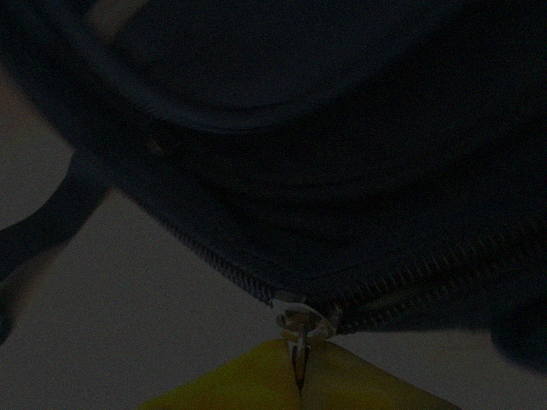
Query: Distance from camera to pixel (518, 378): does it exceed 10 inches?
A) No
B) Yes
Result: A
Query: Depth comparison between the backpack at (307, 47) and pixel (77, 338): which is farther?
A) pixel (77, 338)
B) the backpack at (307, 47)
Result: A
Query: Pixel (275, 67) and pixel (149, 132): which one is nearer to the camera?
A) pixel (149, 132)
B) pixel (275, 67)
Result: B
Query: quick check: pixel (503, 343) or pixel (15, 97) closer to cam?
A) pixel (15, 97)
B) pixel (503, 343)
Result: B
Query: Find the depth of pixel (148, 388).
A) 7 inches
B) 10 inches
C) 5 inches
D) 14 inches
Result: A
